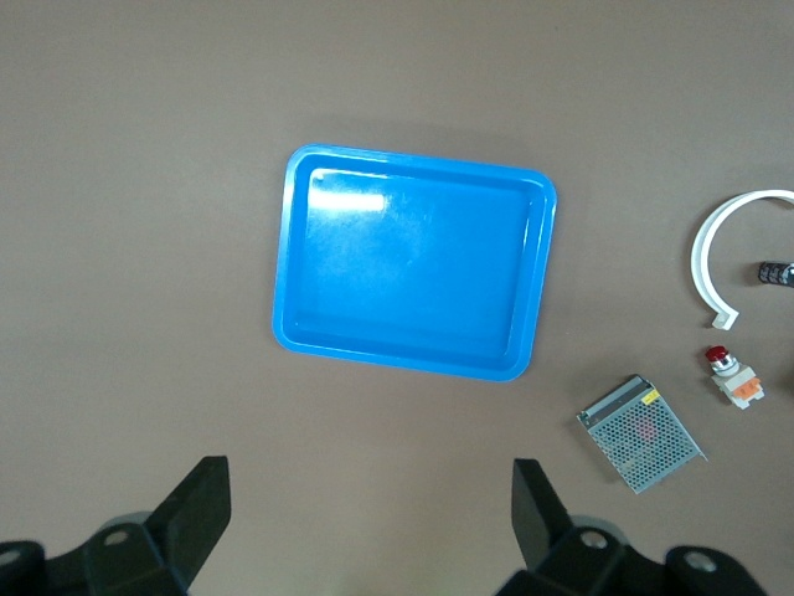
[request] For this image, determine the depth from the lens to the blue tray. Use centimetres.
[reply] 62.7cm
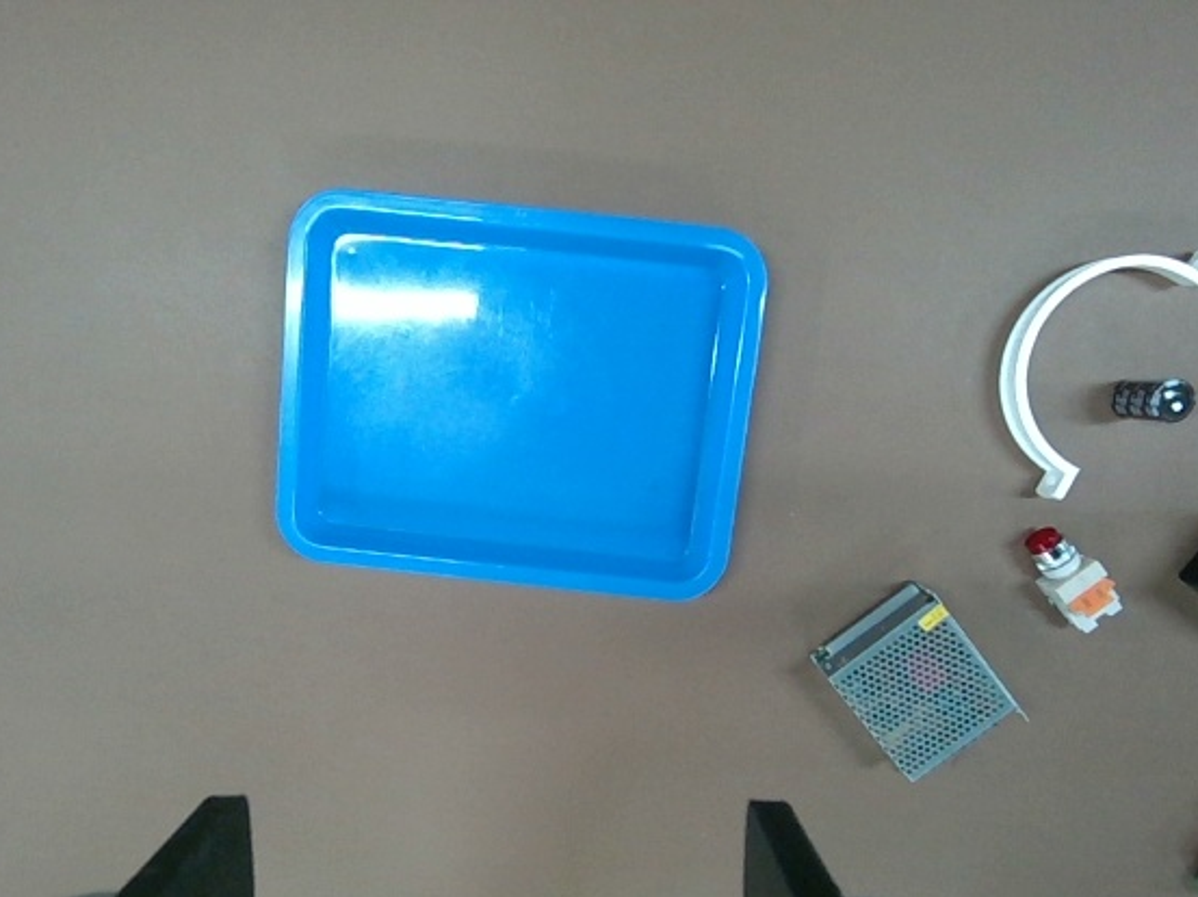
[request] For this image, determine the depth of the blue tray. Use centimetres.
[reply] 62.5cm
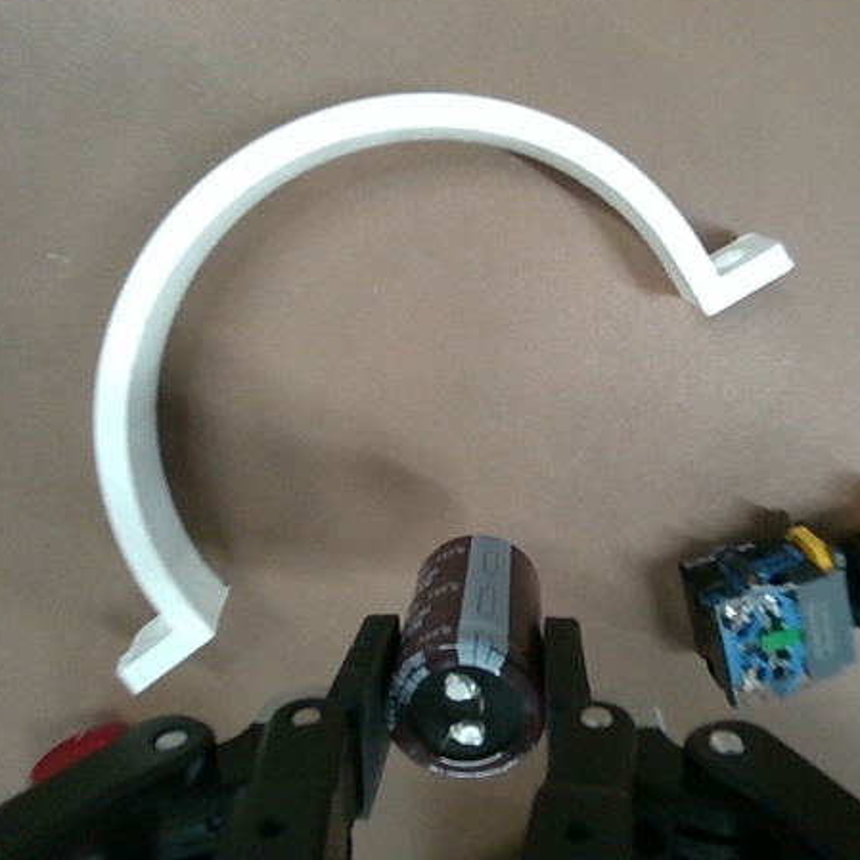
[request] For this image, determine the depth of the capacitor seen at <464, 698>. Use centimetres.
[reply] 13.1cm
